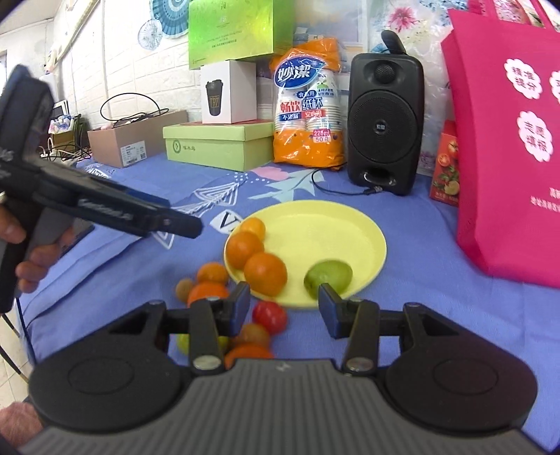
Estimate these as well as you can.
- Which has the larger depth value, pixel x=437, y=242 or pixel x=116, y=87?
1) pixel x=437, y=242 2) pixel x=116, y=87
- 2
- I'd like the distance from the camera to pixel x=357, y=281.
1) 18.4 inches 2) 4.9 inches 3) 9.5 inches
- 3
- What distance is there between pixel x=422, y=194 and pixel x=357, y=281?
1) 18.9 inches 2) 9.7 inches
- 2
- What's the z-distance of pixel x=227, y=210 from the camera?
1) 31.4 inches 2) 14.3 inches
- 2
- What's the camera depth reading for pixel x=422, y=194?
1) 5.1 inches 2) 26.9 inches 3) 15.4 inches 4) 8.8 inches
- 3
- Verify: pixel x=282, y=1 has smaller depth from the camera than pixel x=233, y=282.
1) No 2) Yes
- 1
